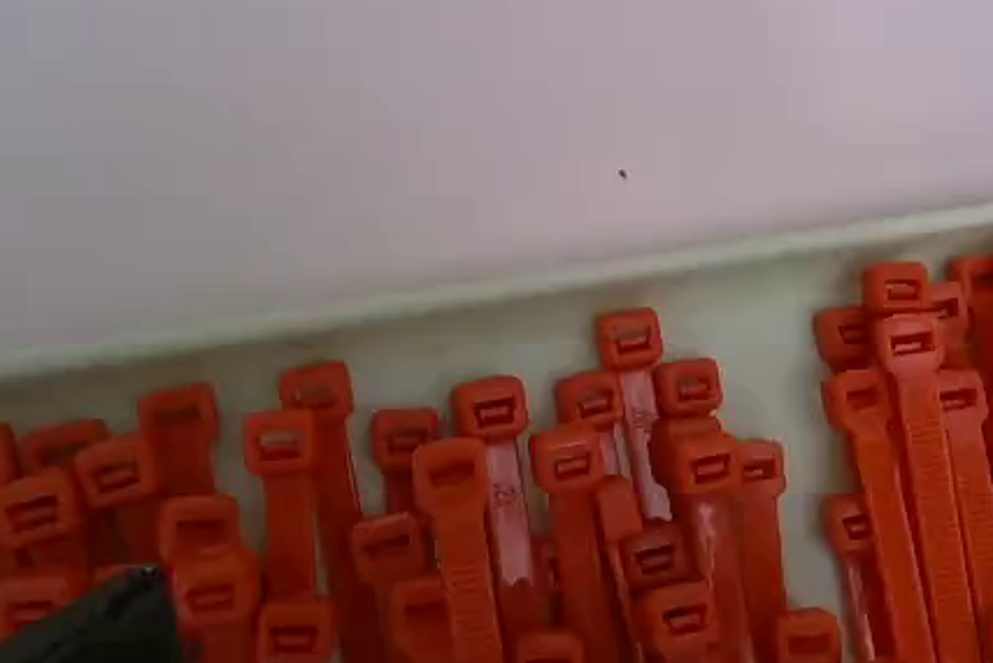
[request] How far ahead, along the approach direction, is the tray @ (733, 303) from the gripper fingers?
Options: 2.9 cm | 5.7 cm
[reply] 5.7 cm
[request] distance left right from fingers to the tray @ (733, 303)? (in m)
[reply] 0.020 m to the right.
